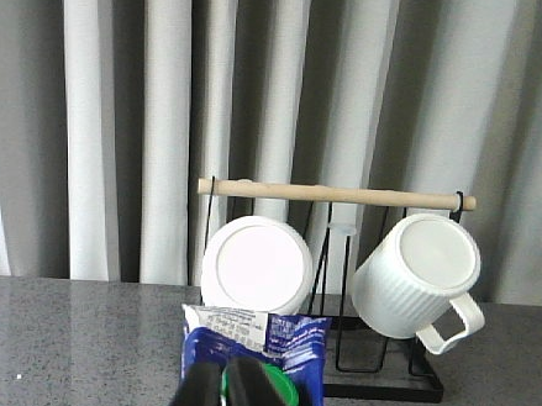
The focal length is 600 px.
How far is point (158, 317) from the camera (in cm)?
64.3
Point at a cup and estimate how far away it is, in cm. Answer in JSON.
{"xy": [421, 272], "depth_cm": 46.9}
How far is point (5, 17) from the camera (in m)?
0.609
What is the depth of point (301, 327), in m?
0.258
